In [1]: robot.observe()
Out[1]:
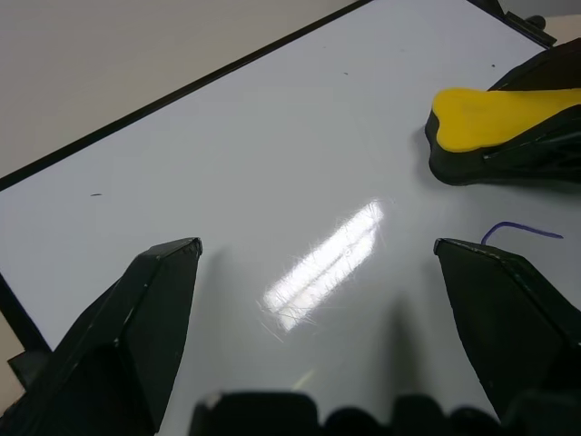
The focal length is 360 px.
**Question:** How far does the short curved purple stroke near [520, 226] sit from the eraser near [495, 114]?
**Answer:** 0.047 metres

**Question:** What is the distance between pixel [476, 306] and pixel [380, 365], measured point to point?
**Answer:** 0.040 metres

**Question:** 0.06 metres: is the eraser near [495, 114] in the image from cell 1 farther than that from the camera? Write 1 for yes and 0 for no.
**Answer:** 1

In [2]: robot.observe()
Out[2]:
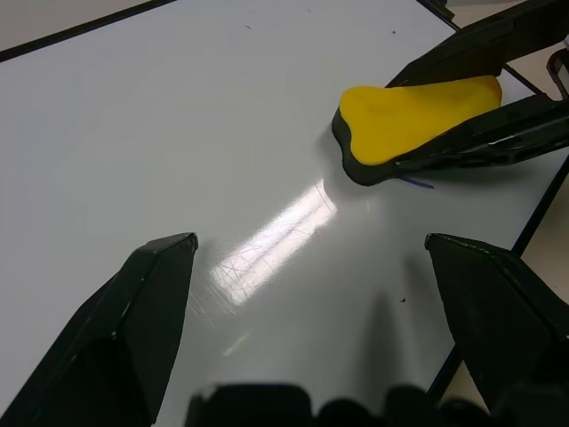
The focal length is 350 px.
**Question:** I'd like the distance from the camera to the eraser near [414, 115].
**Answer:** 0.138 metres

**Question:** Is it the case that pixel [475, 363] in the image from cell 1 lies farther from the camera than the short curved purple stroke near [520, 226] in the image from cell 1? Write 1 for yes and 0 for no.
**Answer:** 0

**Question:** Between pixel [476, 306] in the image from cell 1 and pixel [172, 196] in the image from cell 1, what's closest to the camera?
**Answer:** pixel [476, 306] in the image from cell 1

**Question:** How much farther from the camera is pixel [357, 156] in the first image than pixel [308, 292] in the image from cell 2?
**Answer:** 0.035 metres

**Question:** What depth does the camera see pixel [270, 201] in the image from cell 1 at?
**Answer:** 0.139 metres

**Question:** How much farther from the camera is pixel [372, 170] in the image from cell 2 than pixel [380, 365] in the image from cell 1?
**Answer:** 0.023 metres

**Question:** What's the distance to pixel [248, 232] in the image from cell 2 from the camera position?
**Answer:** 0.126 metres

